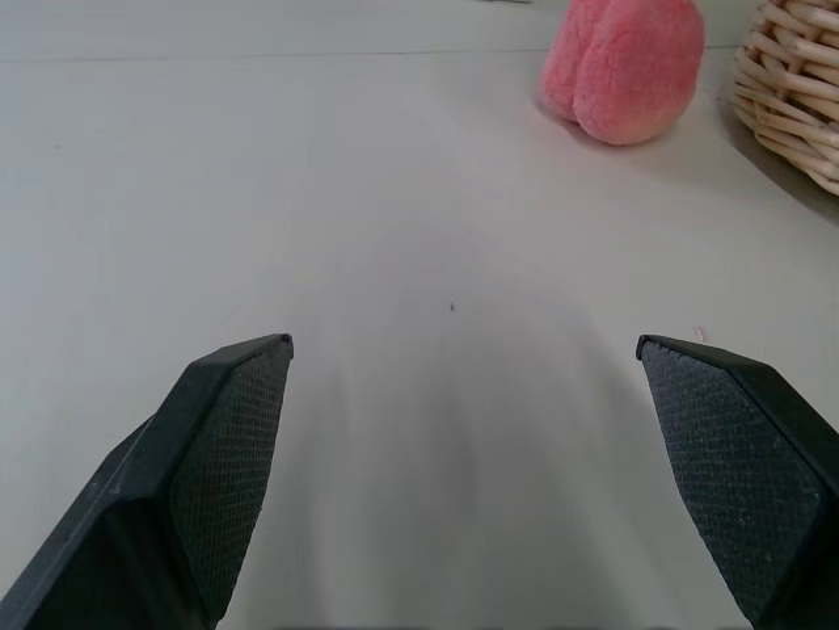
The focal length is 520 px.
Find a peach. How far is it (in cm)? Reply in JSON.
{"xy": [624, 66], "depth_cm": 20.4}
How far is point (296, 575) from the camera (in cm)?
10.4
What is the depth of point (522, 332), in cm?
15.1
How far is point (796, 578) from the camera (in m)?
0.061
